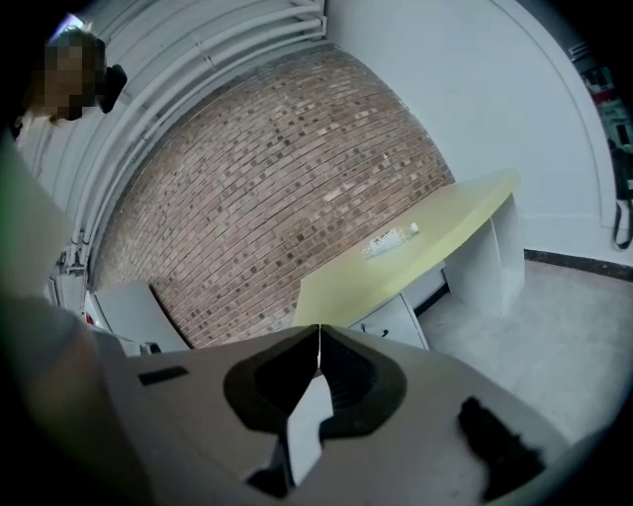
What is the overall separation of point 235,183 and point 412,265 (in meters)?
1.087

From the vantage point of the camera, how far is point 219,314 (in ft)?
3.238

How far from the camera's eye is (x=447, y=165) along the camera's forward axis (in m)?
0.908

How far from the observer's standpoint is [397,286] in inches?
13.16

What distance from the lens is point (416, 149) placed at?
89.0 cm

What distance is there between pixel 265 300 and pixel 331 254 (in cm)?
55.8

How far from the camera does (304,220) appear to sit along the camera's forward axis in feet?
3.045

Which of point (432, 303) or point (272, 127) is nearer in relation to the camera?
point (272, 127)

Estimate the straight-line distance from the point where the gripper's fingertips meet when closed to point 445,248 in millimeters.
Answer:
414

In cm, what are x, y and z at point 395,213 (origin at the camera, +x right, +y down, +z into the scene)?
(51.5, -27.4, 94.3)

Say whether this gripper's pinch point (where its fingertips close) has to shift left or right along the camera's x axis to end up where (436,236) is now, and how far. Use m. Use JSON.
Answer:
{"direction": "right", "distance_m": 0.362}

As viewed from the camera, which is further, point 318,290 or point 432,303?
point 432,303

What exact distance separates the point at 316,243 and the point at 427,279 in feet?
2.768

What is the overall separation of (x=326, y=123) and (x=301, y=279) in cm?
110.4

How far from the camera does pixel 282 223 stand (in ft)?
3.033

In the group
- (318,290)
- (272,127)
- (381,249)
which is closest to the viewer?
(381,249)

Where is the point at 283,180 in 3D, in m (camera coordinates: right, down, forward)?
(-0.233, -0.474, 0.891)

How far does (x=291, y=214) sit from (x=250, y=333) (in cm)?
93.3

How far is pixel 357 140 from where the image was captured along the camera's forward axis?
0.874m

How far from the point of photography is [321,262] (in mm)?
964

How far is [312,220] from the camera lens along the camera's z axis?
930 millimetres

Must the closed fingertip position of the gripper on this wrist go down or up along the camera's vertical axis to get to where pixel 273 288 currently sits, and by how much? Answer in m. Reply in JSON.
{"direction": "down", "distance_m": 0.178}

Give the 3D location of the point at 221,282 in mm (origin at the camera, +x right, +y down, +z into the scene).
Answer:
(-709, 203, 955)

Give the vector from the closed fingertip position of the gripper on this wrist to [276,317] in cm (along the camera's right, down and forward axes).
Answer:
(-30.2, 40.3, 89.5)

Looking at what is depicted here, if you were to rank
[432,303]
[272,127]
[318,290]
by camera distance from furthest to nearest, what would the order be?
[432,303] > [272,127] > [318,290]

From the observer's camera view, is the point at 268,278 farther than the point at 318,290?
Yes

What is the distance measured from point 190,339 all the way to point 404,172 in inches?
89.23
